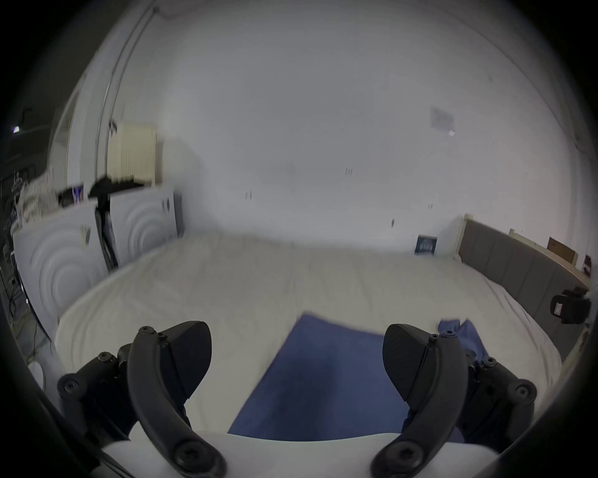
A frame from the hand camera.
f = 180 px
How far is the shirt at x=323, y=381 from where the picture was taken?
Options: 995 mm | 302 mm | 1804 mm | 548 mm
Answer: 302 mm
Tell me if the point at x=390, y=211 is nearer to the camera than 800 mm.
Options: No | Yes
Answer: No
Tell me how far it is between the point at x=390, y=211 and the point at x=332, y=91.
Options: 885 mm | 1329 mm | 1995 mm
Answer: 885 mm
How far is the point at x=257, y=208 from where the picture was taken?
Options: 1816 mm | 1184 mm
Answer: 1184 mm
